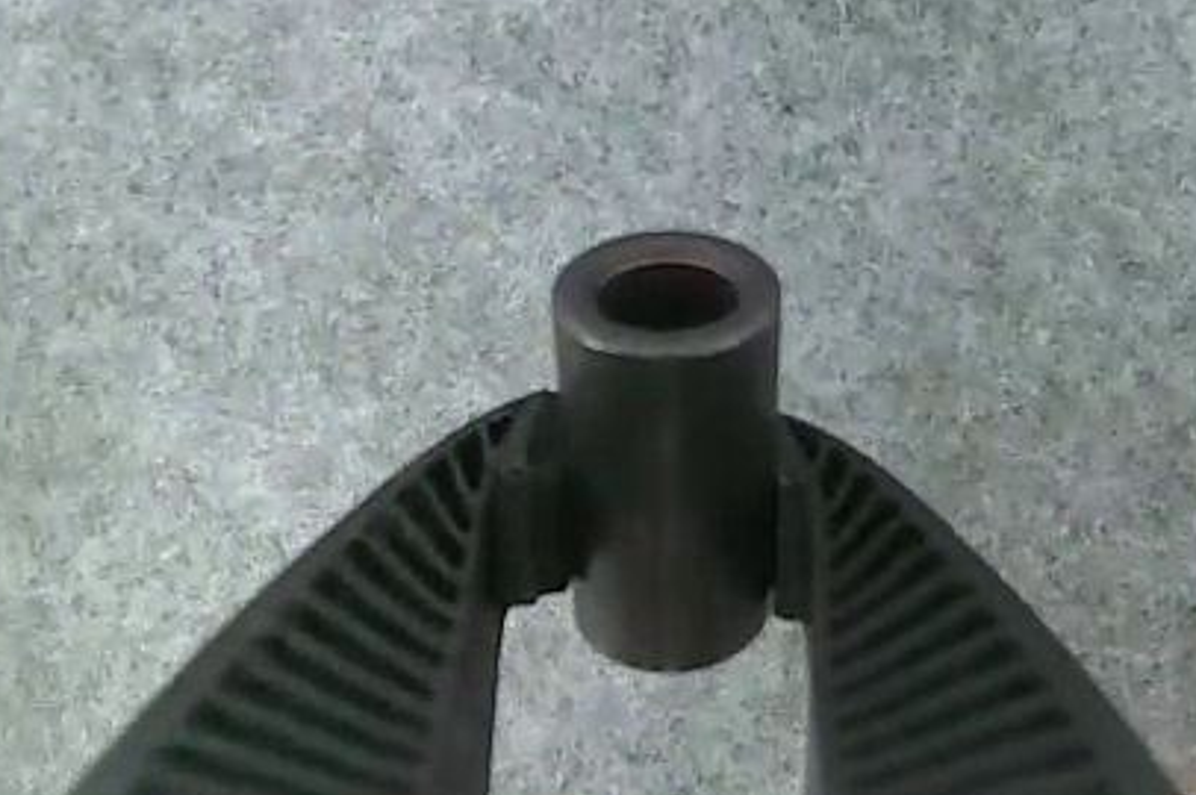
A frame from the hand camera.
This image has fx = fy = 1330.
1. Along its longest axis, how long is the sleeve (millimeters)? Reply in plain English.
It comes to about 43 mm.
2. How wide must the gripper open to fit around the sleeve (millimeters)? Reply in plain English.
I'd say 19 mm.
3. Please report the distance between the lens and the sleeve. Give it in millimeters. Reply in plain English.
110 mm.
